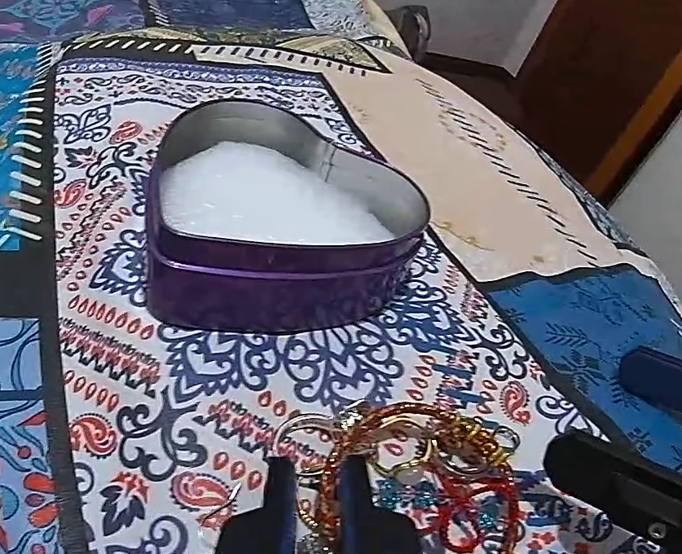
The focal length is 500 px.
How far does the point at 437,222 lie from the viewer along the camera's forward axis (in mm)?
246

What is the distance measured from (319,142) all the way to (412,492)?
0.441ft

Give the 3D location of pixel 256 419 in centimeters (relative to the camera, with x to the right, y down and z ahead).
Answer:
(-2.4, 4.0, 13.5)

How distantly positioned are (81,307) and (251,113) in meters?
0.102

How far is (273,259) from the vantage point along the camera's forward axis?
0.137 m

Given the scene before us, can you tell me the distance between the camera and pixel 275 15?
57.1 centimetres

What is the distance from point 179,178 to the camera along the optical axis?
16.6 cm

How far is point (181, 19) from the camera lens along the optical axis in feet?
1.512

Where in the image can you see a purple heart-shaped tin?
(283, 238)

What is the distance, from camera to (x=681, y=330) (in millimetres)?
287

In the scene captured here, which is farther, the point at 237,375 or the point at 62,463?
the point at 237,375

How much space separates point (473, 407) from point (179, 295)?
10.0cm

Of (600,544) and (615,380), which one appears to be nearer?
(600,544)

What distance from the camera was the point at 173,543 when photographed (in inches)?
4.21

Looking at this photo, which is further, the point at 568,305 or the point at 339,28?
the point at 339,28

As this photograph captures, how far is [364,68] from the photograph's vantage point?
14.38 inches

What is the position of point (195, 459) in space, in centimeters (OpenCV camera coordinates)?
(-3.8, 4.7, 12.2)
